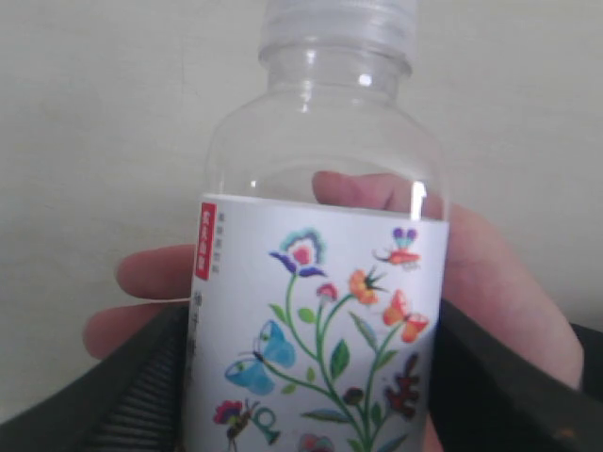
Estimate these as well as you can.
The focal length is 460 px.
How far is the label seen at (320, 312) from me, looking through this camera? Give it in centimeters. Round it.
That's 8cm.
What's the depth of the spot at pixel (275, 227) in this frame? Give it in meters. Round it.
Depth: 0.09m.
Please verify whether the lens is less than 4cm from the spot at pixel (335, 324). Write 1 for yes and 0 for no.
0
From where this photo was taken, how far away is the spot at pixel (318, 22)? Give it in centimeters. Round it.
The spot at pixel (318, 22) sits about 11cm away.
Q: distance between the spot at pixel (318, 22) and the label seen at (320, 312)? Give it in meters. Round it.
Best guess: 0.07m.
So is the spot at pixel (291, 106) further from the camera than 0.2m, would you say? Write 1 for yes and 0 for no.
0
